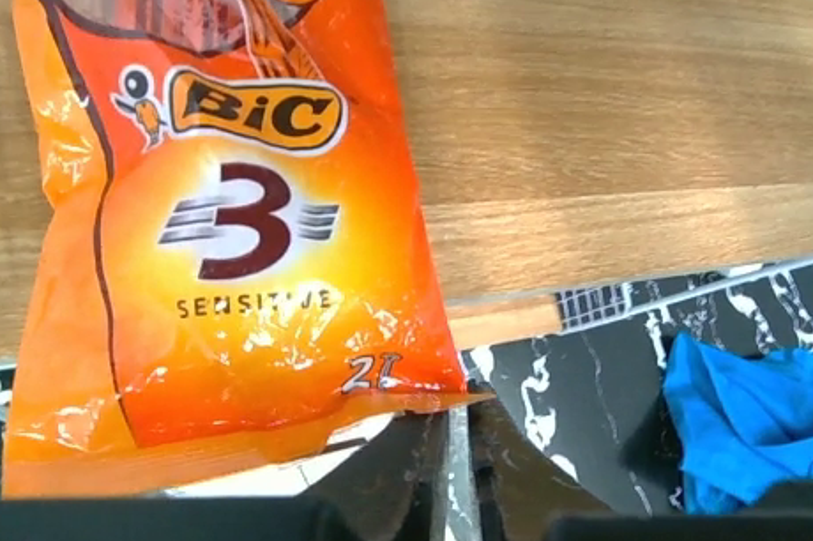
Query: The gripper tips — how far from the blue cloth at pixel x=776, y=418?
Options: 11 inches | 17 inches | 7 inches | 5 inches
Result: 17 inches
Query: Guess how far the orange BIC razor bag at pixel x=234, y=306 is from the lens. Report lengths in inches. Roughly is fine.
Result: 4 inches
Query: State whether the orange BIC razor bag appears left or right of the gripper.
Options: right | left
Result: left
